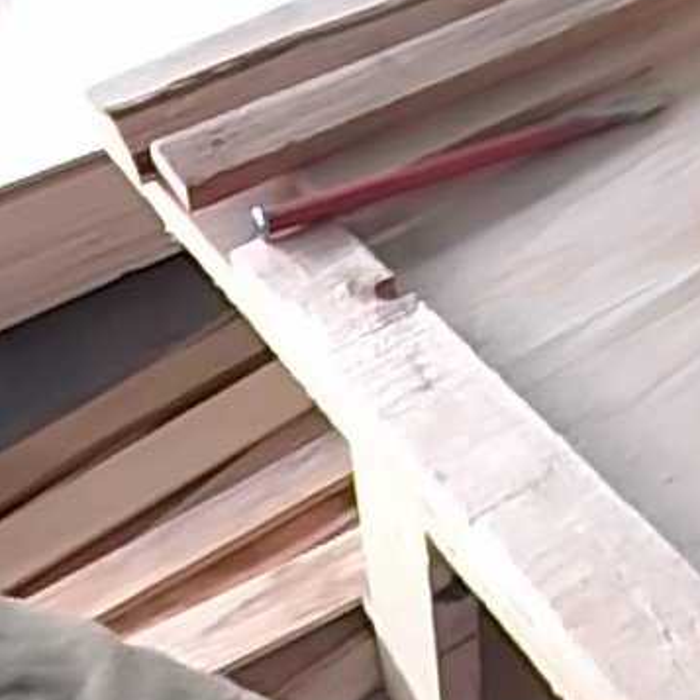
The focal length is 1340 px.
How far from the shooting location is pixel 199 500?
1233mm

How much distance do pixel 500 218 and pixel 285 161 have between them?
4.53 inches

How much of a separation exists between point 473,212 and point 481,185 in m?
0.019

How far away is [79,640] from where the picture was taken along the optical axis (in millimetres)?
346

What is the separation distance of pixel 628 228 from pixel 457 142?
103 millimetres

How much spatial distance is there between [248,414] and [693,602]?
0.804 meters

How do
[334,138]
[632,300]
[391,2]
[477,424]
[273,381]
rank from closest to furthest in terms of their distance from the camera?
[477,424]
[632,300]
[334,138]
[391,2]
[273,381]

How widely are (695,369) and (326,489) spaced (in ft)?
2.105

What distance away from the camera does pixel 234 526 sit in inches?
47.59

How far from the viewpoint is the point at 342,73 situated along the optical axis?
72.0 centimetres

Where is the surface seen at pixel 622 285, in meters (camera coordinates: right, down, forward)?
(0.131, -0.031, 0.644)

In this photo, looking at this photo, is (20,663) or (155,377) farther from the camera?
(155,377)

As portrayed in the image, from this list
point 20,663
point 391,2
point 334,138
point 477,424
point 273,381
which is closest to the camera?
point 20,663

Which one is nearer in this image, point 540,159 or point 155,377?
point 540,159

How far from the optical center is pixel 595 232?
0.672m

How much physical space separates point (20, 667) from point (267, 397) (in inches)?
37.17

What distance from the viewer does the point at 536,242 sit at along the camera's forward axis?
67.0 cm

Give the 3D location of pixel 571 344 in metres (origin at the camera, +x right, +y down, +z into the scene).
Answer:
(0.102, -0.003, 0.623)

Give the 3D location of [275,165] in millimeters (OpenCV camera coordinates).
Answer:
(-39, -96, 691)

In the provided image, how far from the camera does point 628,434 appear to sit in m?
0.581

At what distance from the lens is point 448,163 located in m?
0.701

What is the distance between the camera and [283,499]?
1.213 meters
